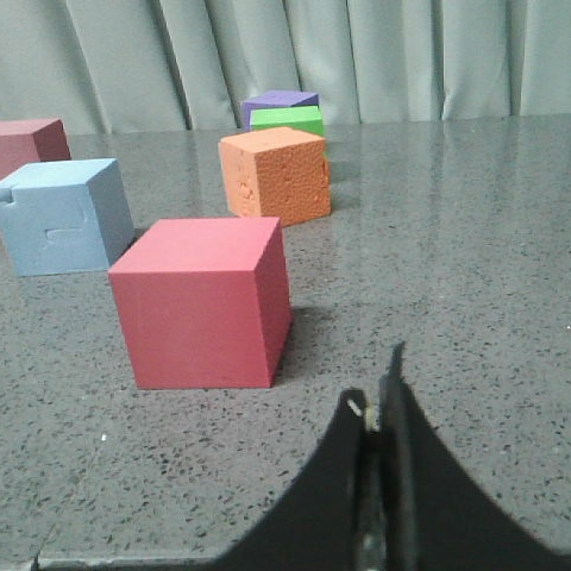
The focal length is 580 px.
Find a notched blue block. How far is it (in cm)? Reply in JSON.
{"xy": [61, 215], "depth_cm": 37.2}
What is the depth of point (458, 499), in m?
0.07
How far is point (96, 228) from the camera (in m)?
0.38
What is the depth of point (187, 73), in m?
0.73
